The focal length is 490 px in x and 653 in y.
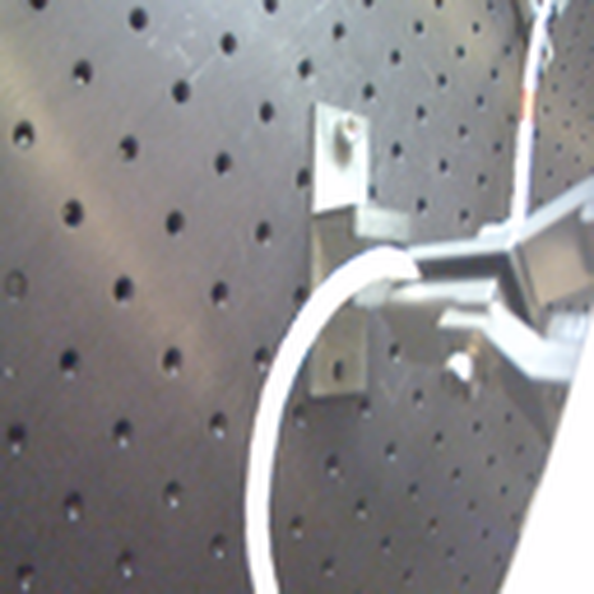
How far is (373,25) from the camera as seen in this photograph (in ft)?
0.67

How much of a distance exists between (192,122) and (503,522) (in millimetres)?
246

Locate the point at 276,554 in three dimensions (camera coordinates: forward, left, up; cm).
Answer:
(17.6, 1.0, -7.3)

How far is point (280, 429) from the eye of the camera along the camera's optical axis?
0.581 ft

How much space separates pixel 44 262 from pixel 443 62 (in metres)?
0.20

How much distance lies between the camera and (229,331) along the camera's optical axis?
0.17 meters

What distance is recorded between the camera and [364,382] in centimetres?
19.6

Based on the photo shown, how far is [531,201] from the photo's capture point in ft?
0.93

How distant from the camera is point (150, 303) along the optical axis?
14.9 centimetres

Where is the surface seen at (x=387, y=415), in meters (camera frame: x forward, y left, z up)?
(0.209, -0.037, -0.038)

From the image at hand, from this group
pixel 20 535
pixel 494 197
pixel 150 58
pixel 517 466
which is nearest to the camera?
pixel 20 535

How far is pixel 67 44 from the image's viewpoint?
0.13 m

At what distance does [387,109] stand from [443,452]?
12.7cm

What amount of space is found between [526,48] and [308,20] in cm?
18.2

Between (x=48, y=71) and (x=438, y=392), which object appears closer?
(x=48, y=71)

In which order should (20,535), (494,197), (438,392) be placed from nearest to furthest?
(20,535) < (438,392) < (494,197)

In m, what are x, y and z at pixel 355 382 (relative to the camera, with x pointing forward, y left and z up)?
(0.193, -0.021, -0.025)

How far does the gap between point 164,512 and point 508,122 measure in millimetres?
243

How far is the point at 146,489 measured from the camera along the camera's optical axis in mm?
148

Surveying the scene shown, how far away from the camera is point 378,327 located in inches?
8.07

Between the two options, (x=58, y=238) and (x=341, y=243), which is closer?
(x=58, y=238)

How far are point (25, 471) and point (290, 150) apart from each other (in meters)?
0.12

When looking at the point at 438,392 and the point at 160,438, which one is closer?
the point at 160,438
